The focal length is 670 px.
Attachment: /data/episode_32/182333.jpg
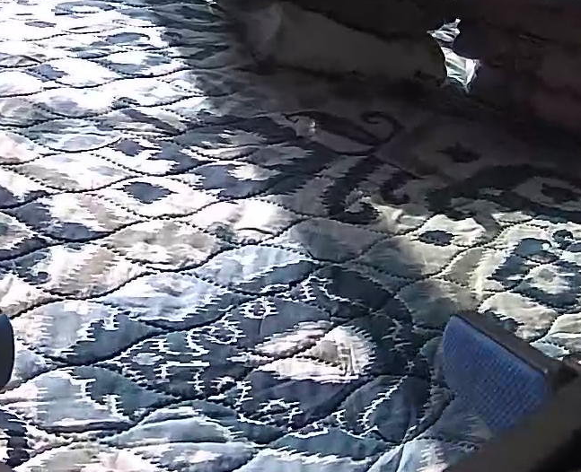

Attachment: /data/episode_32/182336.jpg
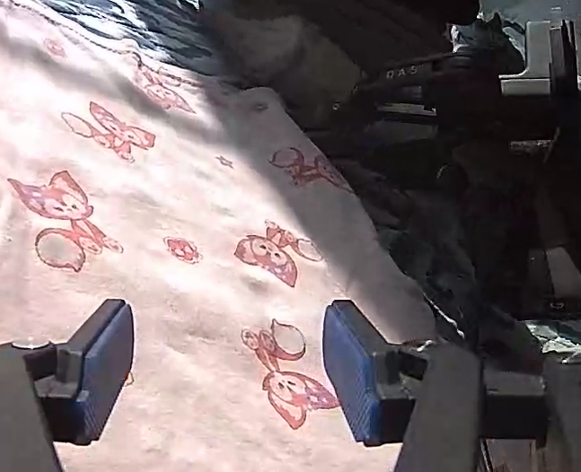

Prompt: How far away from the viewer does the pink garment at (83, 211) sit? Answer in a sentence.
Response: The pink garment at (83, 211) sits about 238 mm away.

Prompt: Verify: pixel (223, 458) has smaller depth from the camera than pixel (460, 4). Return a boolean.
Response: true

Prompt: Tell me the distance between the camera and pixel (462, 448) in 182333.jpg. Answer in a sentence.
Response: The depth is 362 mm.

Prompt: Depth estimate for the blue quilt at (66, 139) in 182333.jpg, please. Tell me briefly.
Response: 471 mm from the camera.

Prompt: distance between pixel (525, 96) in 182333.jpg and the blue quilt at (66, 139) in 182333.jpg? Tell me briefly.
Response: About 472 mm.

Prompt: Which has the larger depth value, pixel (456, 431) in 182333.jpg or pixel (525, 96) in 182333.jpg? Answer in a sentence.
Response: That's pixel (525, 96) in 182333.jpg.

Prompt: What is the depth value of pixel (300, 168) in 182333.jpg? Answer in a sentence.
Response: Its depth is about 520 mm.

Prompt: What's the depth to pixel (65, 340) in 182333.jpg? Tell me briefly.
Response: Close to 345 mm.

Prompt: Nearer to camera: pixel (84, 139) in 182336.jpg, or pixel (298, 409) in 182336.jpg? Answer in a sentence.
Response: Pixel (298, 409) in 182336.jpg is nearer.

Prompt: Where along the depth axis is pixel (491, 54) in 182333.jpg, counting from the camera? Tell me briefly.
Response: 675 mm.

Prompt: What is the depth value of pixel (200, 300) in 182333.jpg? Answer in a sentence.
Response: It's 395 mm away.

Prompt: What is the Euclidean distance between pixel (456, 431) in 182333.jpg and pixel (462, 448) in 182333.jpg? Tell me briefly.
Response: Close to 12 mm.

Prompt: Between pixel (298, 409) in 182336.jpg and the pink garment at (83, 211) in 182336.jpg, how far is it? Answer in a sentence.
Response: It's about 106 mm.

